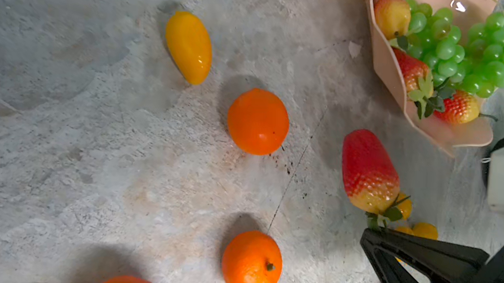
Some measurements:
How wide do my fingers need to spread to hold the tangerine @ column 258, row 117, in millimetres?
41 mm

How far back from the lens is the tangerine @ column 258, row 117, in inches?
8.2 in

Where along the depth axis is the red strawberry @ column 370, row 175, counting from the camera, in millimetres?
239 mm

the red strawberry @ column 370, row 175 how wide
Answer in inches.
1.5 in

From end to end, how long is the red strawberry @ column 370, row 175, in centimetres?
6.3 cm

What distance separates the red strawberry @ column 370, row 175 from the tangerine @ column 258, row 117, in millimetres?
92 mm

